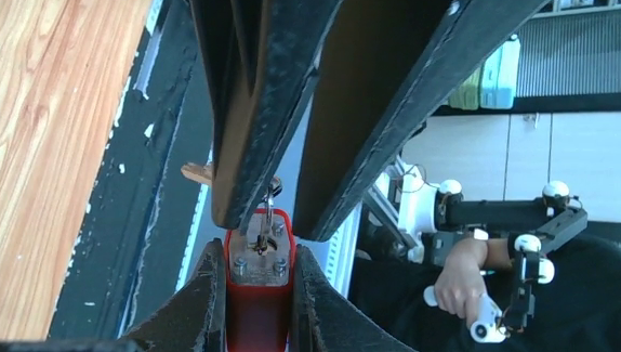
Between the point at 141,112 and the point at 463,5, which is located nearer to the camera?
the point at 463,5

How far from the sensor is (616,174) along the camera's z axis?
364.1cm

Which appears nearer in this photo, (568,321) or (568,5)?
(568,321)

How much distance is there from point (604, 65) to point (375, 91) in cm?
458.0

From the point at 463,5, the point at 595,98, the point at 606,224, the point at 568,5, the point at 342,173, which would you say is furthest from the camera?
the point at 568,5

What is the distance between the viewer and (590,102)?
389.7 centimetres

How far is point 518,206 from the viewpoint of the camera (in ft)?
3.37

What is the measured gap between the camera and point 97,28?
332 mm

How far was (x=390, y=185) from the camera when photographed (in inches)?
41.32

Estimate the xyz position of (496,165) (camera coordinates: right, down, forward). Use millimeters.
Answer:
(1503, -83, 3976)

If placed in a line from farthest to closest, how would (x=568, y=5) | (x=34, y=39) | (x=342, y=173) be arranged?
(x=568, y=5)
(x=34, y=39)
(x=342, y=173)

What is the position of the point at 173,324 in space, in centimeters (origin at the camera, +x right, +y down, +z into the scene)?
(-2.4, 2.6, 8.0)

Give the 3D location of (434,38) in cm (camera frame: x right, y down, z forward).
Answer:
(2.1, -2.4, 8.4)

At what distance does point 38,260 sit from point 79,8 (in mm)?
176

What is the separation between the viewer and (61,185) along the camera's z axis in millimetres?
306

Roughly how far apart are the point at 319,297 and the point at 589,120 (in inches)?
171.44

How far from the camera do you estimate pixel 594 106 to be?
386.9 cm

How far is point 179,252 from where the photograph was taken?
416 mm

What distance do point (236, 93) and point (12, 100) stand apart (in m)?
0.24

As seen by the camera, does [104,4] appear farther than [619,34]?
No

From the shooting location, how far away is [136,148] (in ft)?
1.21

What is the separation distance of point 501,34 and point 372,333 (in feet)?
0.20

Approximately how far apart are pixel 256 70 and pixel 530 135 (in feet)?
14.06
